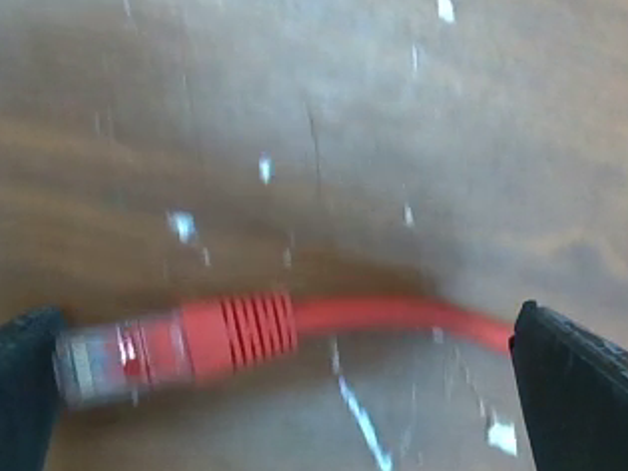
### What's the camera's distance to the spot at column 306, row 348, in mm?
165

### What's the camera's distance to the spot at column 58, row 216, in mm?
146

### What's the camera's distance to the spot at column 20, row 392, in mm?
126

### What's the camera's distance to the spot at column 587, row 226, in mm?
175

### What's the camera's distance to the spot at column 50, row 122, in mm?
142

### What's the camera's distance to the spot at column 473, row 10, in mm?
157

